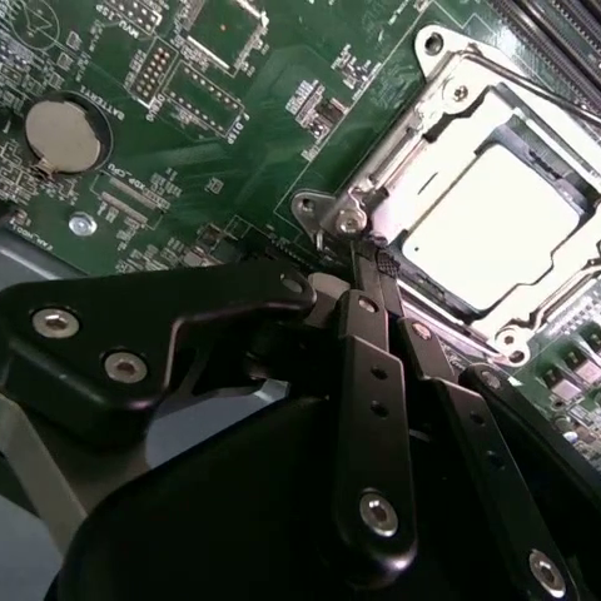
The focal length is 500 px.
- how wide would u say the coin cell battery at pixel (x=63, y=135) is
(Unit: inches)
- around 0.9 in
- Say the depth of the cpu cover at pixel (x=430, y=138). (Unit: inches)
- around 5.3 in
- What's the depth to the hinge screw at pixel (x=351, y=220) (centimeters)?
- around 14.7 cm
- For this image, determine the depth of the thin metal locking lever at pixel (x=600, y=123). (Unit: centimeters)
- around 13.7 cm
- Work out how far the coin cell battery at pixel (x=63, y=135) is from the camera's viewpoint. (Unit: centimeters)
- around 13.4 cm
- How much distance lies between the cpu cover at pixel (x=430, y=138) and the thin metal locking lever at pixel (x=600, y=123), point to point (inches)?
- around 1.9 in
